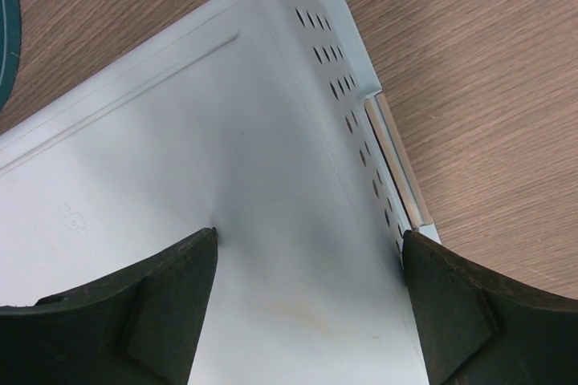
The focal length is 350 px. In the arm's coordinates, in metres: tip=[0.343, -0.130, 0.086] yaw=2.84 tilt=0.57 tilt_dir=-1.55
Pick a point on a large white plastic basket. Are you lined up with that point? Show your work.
Large white plastic basket: at (213, 132)
Where the gripper would land: (308, 236)
Error right in the image: about -0.032 m
Error up in the image: about 0.046 m
Image right, in the arm's axes = (cos(yaw), sin(yaw)) = (cos(2.84), sin(2.84)) = (-0.955, 0.297)
Image up, in the arm's axes = (-sin(yaw), cos(yaw)) = (-0.297, -0.955)
Move = error right * image right + error up * image up = -0.032 * (-0.955, 0.297) + 0.046 * (-0.297, -0.955) = (0.017, -0.053) m
New position = tip + move = (0.343, -0.130) + (0.017, -0.053) = (0.360, -0.183) m
Distance to move = sqrt(0.017^2 + (-0.053)^2) = 0.056 m
Lined up (within 0.02 m)? 0.056 >= 0.02, so no
